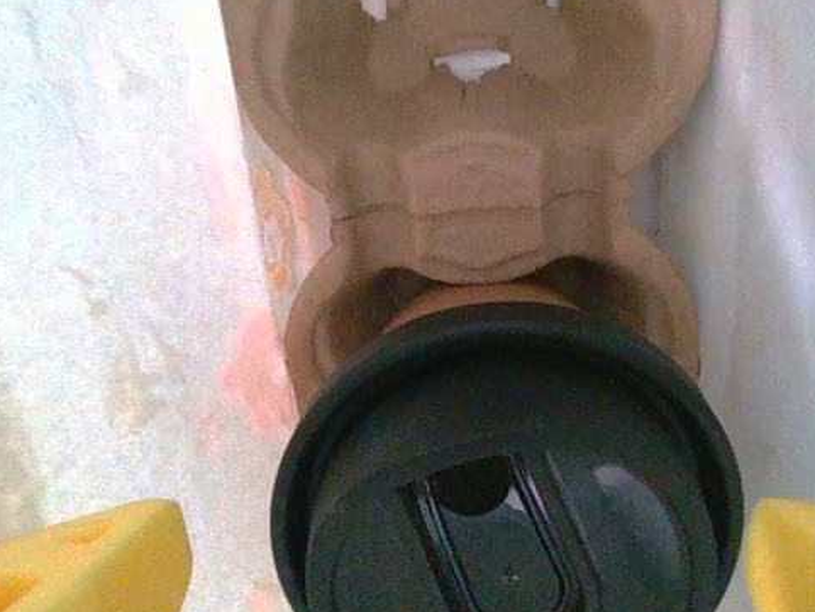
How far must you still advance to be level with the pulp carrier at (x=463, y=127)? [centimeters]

Looks like 8 cm.

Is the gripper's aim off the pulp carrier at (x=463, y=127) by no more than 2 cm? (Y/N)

N.

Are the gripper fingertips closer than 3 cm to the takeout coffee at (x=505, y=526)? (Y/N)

Y.

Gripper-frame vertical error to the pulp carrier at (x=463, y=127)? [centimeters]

Go 4 cm up.

